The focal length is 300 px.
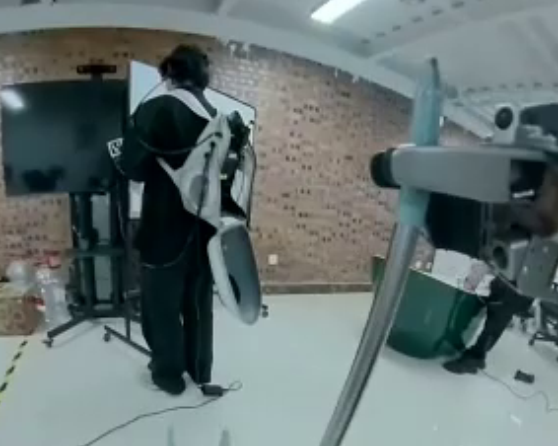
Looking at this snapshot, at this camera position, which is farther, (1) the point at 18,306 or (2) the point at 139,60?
(2) the point at 139,60

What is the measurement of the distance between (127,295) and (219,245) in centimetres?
78.1

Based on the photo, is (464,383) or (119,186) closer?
(119,186)

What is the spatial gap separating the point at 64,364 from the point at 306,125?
119.12 inches

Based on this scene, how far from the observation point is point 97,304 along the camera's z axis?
202.0cm

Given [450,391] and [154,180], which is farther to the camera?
[450,391]

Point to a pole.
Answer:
(365, 358)

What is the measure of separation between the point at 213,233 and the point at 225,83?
2073mm

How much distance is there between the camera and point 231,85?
280.1cm

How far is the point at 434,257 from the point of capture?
178.56 inches

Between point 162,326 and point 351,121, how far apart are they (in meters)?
3.10

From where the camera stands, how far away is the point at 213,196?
109.1 centimetres

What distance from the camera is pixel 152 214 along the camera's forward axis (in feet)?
3.65

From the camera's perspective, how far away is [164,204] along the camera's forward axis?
3.631ft

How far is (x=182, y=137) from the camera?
1.07m

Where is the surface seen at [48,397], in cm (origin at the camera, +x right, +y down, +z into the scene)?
(-108.3, 77.8, 95.5)

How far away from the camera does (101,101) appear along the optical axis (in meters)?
1.65

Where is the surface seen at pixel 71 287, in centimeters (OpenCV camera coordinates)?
(-157.8, 41.4, 189.8)
